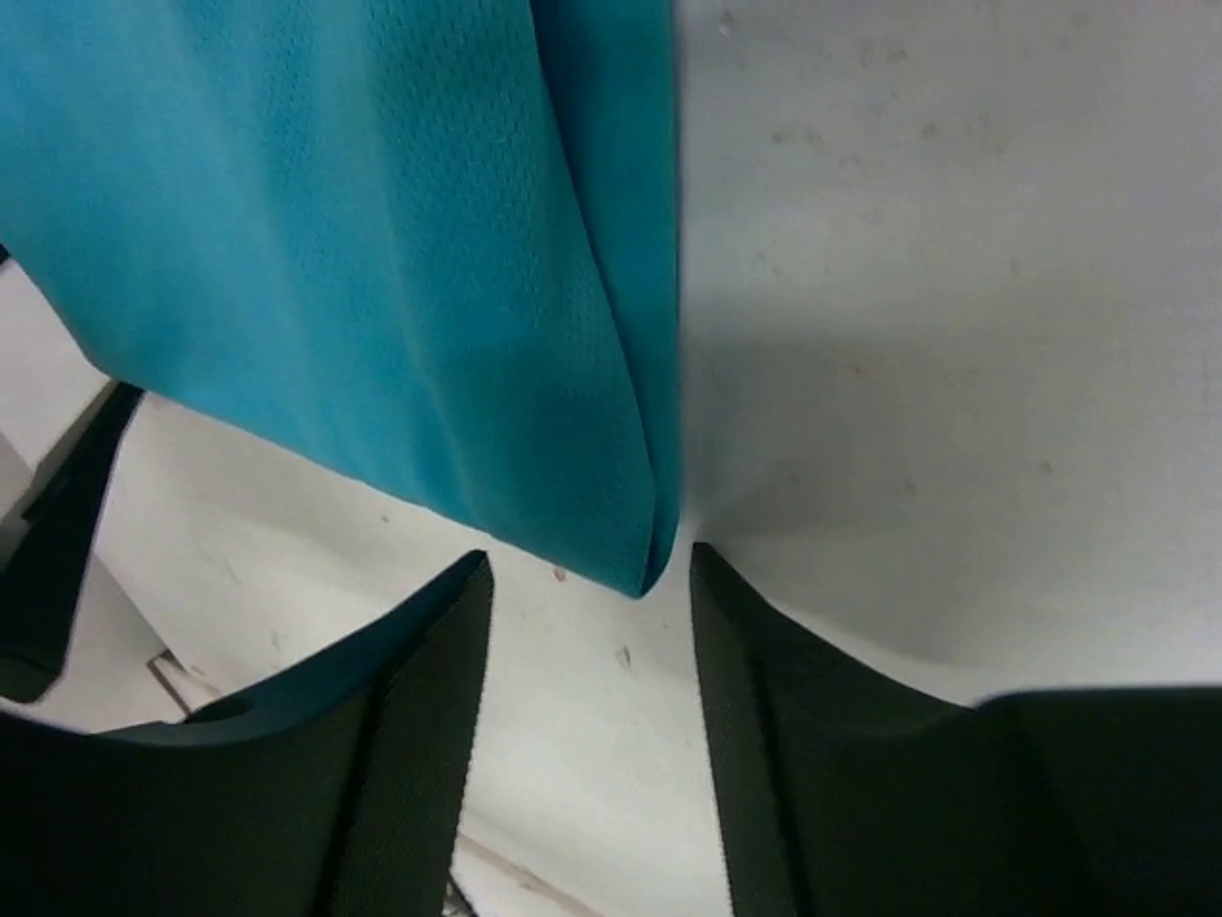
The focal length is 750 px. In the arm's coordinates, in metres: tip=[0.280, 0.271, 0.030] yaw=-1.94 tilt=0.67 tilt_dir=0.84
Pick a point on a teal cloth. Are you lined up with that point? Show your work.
Teal cloth: at (367, 230)
Going straight down, the gripper lands at: (590, 560)
Error right in the image ≈ -0.047 m
Error up in the image ≈ 0.058 m
Image right, in the arm's axes = (cos(yaw), sin(yaw)) = (cos(-1.94), sin(-1.94)) = (-0.361, -0.933)
Image up, in the arm's axes = (-sin(yaw), cos(yaw)) = (0.933, -0.361)
Move = error right * image right + error up * image up = -0.047 * (-0.361, -0.933) + 0.058 * (0.933, -0.361) = (0.071, 0.023) m
Target = tip + move = (0.280, 0.271) + (0.071, 0.023) = (0.351, 0.294) m
Length of the move = sqrt(0.071^2 + 0.023^2) = 0.075 m
Lined up (within 0.02 m)? 0.075 >= 0.02, so no
